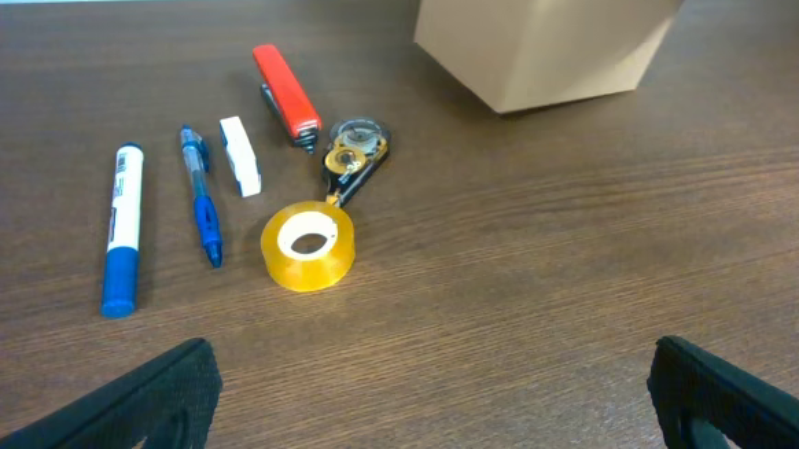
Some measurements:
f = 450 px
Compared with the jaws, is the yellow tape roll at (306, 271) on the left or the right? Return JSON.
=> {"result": "left"}
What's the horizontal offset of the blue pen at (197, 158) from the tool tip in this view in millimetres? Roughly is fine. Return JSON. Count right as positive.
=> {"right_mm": -171}
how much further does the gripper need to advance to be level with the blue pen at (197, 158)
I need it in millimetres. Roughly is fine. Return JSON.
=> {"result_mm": 224}
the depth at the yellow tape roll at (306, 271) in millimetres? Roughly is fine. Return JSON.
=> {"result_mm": 250}
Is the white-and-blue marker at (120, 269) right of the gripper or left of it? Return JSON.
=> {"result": "left"}
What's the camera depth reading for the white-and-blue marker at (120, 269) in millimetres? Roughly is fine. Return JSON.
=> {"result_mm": 242}
